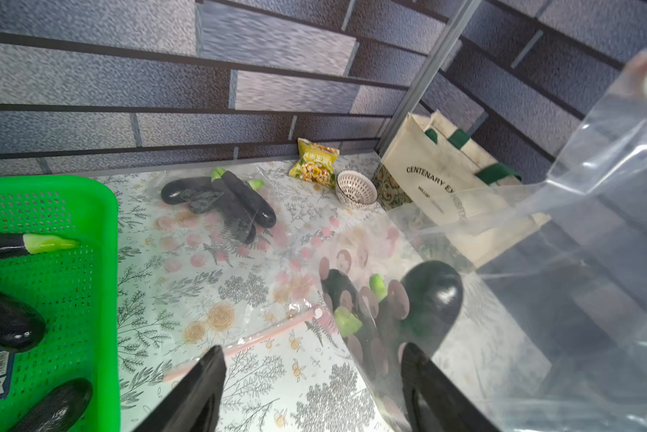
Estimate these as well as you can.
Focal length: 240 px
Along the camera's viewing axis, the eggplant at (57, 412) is two hundred forty-eight millimetres out.
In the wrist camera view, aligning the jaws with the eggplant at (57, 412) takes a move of two hundred fifty-eight millimetres left and one hundred ninety-one millimetres down.
